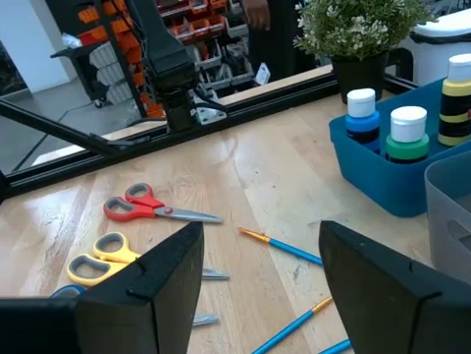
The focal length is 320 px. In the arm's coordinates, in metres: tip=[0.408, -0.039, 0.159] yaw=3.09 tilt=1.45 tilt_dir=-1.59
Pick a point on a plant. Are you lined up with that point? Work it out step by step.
Plant: pixel (353, 29)
Going straight down, the gripper lands: below the picture
Offset right in the picture ≈ 0.159 m
Offset up in the picture ≈ 0.383 m
Picture right, in the arm's axes = (cos(yaw), sin(yaw)) = (cos(3.09), sin(3.09)) = (-0.999, 0.052)
Picture up, in the arm's axes = (-sin(yaw), cos(yaw)) = (-0.052, -0.999)
Move = offset right × picture right + offset up × picture up = 0.159 × (-0.999, 0.052) + 0.383 × (-0.052, -0.999) = (-0.179, -0.374) m
Target = tip + move = (0.408, -0.039) + (-0.179, -0.374) = (0.229, -0.413) m
Distance to move = √((-0.179)² + (-0.374)²) = 0.415 m
Lined up (within 0.02 m)? 0.415 ≥ 0.02, so no
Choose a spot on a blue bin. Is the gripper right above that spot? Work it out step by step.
Blue bin: pixel (389, 181)
Going straight down, the gripper lands: below the picture
Offset right in the picture ≈ 0.110 m
Offset up in the picture ≈ 0.169 m
Picture right, in the arm's axes = (cos(yaw), sin(yaw)) = (cos(3.09), sin(3.09)) = (-0.999, 0.052)
Picture up, in the arm's axes = (-sin(yaw), cos(yaw)) = (-0.052, -0.999)
Move = offset right × picture right + offset up × picture up = 0.110 × (-0.999, 0.052) + 0.169 × (-0.052, -0.999) = (-0.119, -0.163) m
Target = tip + move = (0.408, -0.039) + (-0.119, -0.163) = (0.289, -0.202) m
Distance to move = √((-0.119)² + (-0.163)²) = 0.202 m
Lined up (within 0.02 m)? 0.202 ≥ 0.02, so no
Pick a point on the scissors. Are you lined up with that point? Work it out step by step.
Scissors: pixel (112, 261)
Going straight down, the gripper lands: below the picture
Offset right in the picture ≈ -0.184 m
Offset up in the picture ≈ 0.180 m
Picture right, in the arm's axes = (cos(yaw), sin(yaw)) = (cos(3.09), sin(3.09)) = (-0.999, 0.052)
Picture up, in the arm's axes = (-sin(yaw), cos(yaw)) = (-0.052, -0.999)
Move = offset right × picture right + offset up × picture up = -0.184 × (-0.999, 0.052) + 0.180 × (-0.052, -0.999) = (0.174, -0.189) m
Target = tip + move = (0.408, -0.039) + (0.174, -0.189) = (0.582, -0.228) m
Distance to move = √(0.174² + (-0.189)²) = 0.257 m
Lined up (within 0.02 m)? 0.257 ≥ 0.02, so no
